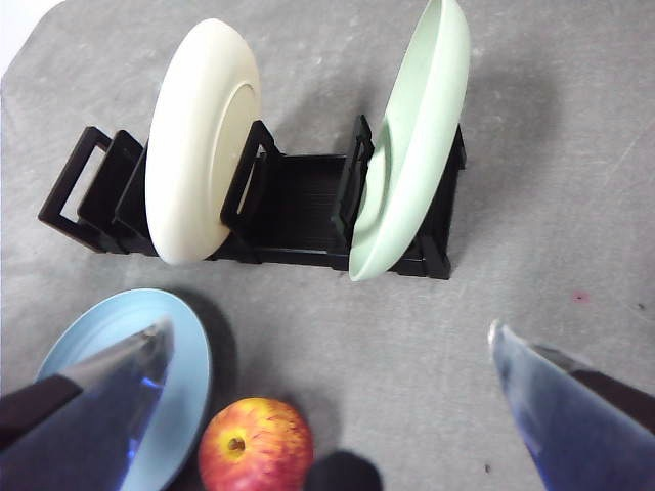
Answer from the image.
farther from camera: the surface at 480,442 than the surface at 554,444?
Yes
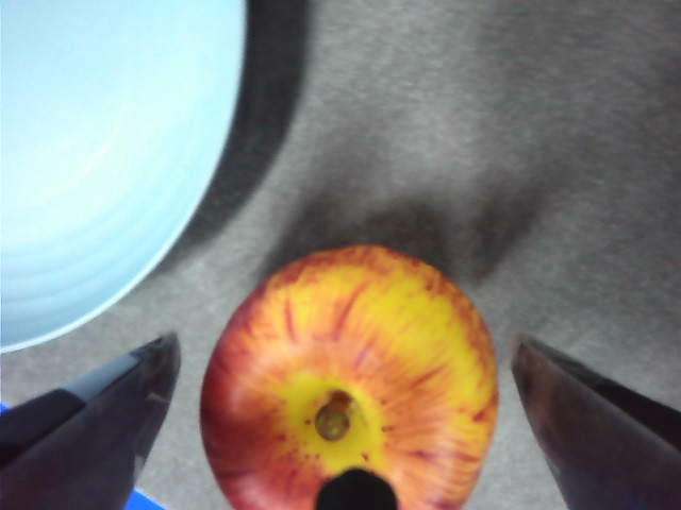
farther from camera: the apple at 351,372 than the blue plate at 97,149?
No
